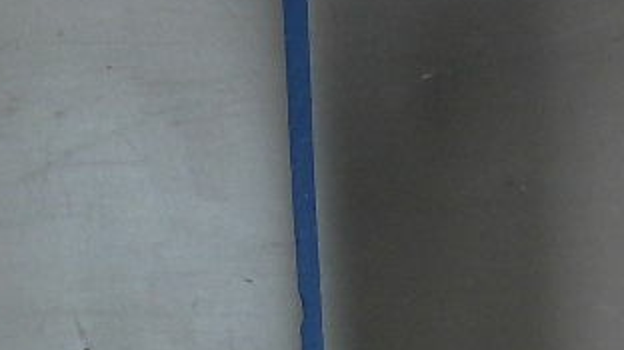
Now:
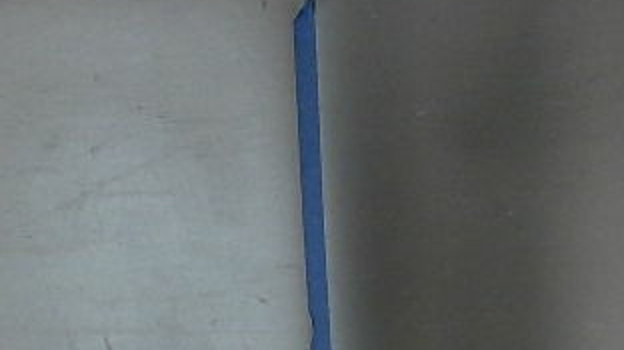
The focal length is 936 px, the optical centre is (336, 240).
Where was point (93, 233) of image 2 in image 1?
[60, 206]
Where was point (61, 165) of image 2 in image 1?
[22, 131]
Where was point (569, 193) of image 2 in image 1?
[586, 166]
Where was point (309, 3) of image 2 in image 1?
out of view
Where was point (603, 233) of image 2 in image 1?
[623, 210]
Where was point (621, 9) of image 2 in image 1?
out of view
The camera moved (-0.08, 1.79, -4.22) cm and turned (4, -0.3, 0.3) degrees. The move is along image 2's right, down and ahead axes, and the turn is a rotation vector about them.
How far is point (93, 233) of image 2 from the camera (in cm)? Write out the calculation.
Match in image 1: (60, 206)
Lens distortion: small
With the camera's turn undone = (60, 206) rotated by (-4, 0.3, -0.3) degrees = (65, 273)
Parallax in y = 273 - 233 = 40 px
Pixels from centre = 273 - 240 = 33 px
Depth = (focal length * move down - pixels from centre * move ahead) / parallax = (936 * 1.79 - 33 * (-4.22)) / 40 = (1675.44 - (-139.26)) / 40 = 1814.7 / 40 = 45.4 cm
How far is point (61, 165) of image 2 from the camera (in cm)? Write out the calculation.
Match in image 1: (22, 131)
Lens distortion: small
With the camera's turn undone = (22, 131) rotated by (-4, 0.3, -0.3) degrees = (29, 199)
Parallax in y = 199 - 165 = 34 px
Pixels from centre = 199 - 240 = -41 px
Depth = (focal length * move down - pixels from centre * move ahead) / parallax = (936 * 1.79 - (-41) * (-4.22)) / 34 = (1675.44 - 173.02) / 34 = 1502.42 / 34 = 44.2 cm
